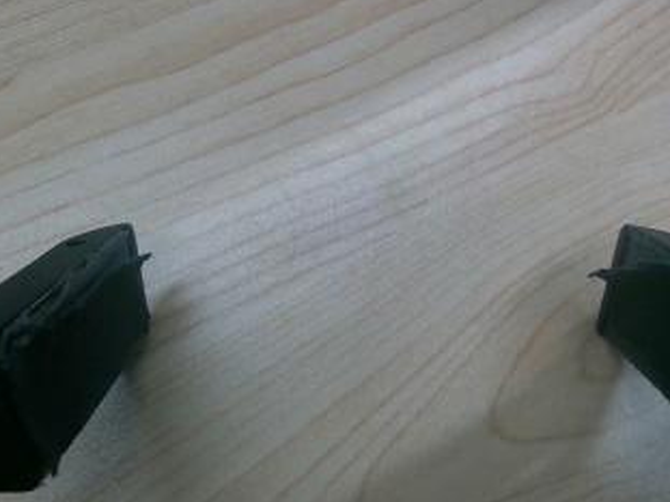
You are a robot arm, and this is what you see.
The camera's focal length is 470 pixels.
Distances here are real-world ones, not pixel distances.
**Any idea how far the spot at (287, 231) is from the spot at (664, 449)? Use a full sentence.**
The vector from the spot at (287, 231) to the spot at (664, 449) has a length of 8.5 cm.

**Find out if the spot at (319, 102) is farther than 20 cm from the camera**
no

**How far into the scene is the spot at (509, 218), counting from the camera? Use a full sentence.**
Relative to the camera, the spot at (509, 218) sits at a depth of 10.5 cm.

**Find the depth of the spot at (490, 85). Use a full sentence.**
The distance from the camera to the spot at (490, 85) is 11.9 cm.

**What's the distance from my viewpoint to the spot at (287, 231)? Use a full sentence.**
Relative to the camera, the spot at (287, 231) sits at a depth of 10.3 cm.

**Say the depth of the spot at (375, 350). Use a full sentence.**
The camera sees the spot at (375, 350) at a depth of 9.4 cm.

